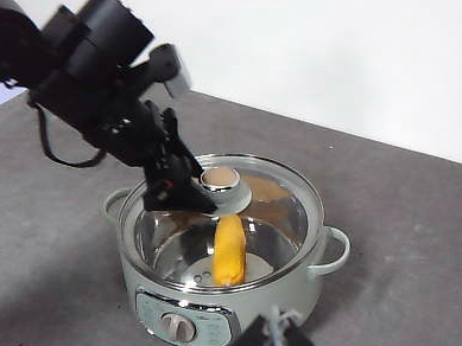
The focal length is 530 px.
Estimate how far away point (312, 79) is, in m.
0.965
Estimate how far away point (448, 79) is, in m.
0.858
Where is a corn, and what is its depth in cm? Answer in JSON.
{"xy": [231, 250], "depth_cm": 63.9}
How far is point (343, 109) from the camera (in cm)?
97.3
